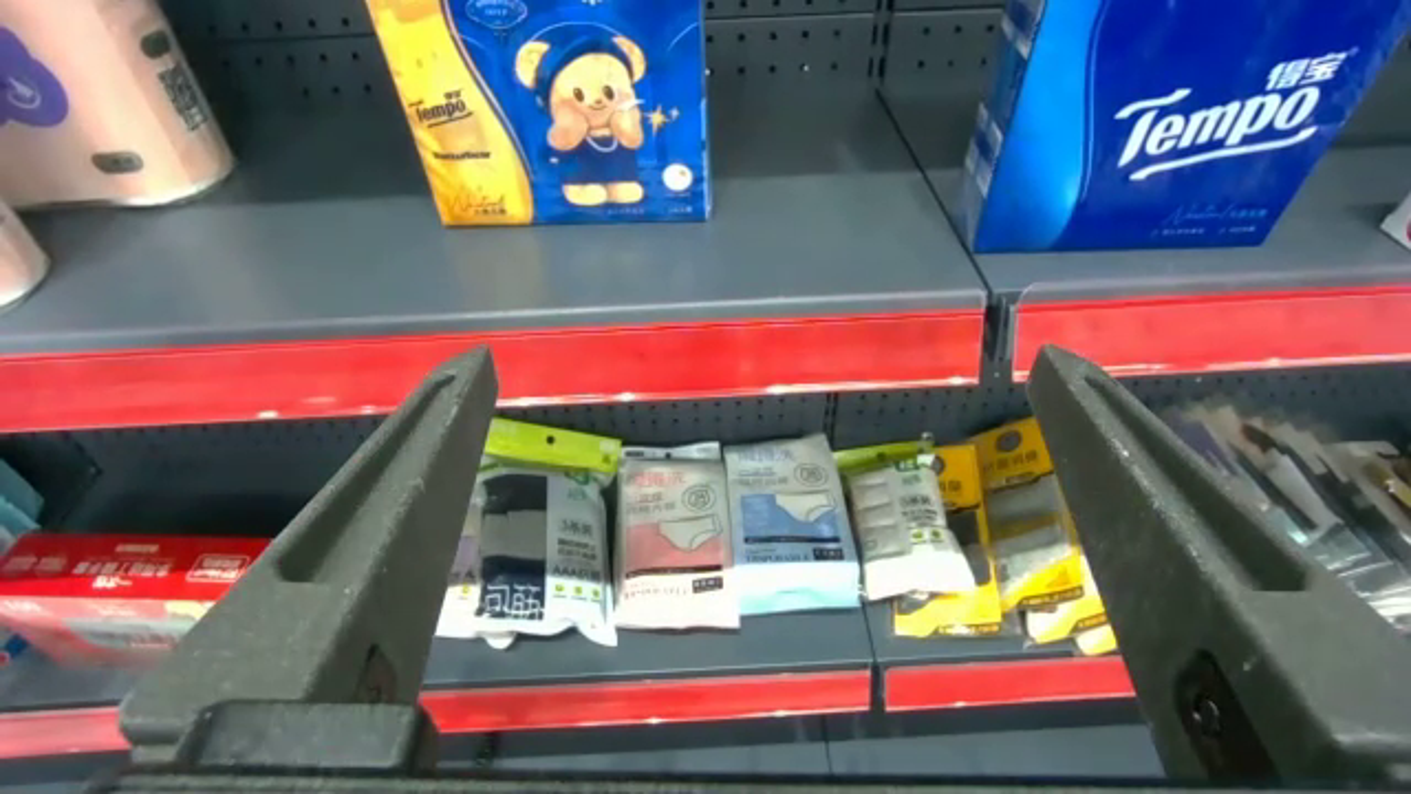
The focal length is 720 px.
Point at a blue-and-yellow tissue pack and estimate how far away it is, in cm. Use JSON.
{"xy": [552, 87], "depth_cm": 37.3}
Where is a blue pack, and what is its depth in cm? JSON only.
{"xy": [1169, 106], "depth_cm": 34.8}
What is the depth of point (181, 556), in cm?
62.0
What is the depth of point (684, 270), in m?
0.397
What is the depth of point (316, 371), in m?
0.363
